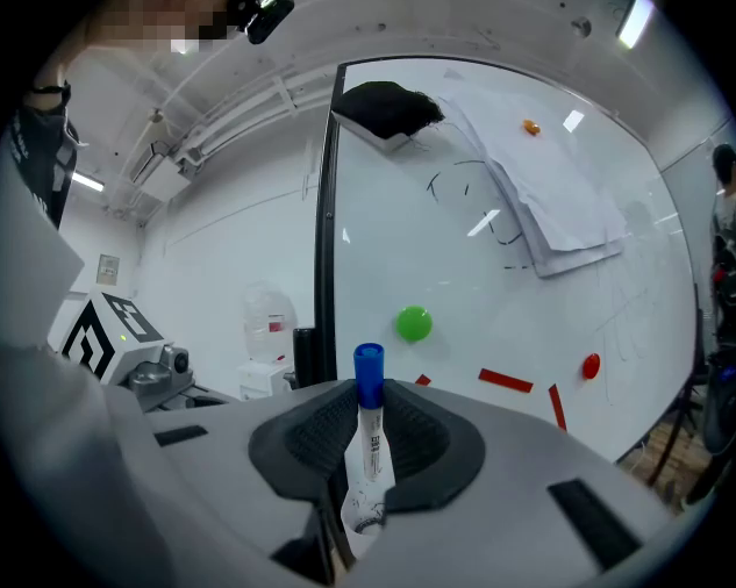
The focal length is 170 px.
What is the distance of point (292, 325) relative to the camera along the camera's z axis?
3.642 feet

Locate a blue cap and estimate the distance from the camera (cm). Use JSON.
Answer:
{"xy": [369, 375], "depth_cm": 9.9}

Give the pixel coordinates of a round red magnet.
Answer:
[592,366]

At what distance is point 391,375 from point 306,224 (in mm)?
1311

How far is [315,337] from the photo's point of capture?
16.1 cm

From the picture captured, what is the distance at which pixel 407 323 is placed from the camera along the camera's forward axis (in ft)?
0.46

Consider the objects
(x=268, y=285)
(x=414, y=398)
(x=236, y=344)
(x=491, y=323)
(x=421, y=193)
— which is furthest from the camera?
(x=236, y=344)

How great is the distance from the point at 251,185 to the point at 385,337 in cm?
210.1

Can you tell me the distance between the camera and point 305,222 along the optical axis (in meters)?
1.22

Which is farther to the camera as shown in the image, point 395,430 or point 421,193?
point 421,193

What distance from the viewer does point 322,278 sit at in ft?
0.55

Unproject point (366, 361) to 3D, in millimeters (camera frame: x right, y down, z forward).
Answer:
(-1, 40, 98)

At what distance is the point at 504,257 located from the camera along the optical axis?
0.456 ft

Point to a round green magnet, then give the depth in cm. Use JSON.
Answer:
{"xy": [415, 323], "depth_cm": 13.8}

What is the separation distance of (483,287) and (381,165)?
0.17 meters

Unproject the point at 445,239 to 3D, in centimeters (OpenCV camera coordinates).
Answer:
(7.2, -5.0, 15.0)

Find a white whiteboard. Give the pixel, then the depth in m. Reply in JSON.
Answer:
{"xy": [485, 287], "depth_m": 0.140}

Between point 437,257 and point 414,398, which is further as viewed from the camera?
point 437,257

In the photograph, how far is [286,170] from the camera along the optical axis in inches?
52.93

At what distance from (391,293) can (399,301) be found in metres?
0.01

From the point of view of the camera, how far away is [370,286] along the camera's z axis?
0.520ft
